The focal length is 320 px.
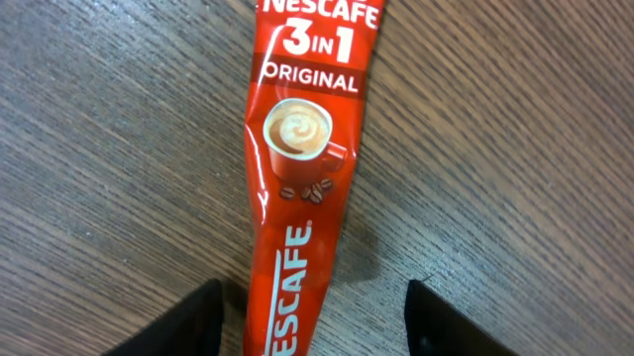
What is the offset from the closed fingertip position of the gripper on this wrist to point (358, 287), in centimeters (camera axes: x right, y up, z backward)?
(1.5, -0.2, -1.2)

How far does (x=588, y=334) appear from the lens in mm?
124

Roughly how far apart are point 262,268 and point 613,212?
0.125 meters

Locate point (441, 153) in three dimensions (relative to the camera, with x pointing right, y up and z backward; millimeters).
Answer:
(40, 7, -101)

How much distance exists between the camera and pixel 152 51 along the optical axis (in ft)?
0.278

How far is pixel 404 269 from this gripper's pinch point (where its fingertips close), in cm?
3.4

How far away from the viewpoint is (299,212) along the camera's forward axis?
8.5 centimetres

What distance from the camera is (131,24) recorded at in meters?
0.083

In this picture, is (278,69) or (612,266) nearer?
(278,69)

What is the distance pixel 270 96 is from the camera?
8.2cm

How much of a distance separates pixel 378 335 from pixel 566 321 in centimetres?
7.4

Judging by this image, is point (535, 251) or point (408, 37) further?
point (535, 251)

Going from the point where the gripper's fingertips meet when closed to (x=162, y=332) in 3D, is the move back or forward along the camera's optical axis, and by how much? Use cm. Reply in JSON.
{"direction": "back", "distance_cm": 3.3}

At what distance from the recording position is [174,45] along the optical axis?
0.085 metres

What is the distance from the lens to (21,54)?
0.266 feet

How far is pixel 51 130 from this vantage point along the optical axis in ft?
0.280

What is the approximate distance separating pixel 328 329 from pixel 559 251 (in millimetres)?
87

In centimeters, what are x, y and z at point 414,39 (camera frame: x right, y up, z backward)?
(2.9, 4.0, -9.3)

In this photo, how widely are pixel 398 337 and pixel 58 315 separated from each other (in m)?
0.110

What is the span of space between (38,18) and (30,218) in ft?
0.175

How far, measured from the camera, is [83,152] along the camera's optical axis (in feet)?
0.287

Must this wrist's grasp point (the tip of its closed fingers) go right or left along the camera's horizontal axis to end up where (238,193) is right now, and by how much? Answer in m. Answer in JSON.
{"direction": "left", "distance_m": 0.022}

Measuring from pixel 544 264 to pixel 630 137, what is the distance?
2.03 inches

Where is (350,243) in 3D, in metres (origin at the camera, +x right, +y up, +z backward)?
(0.012, -0.021, -0.103)
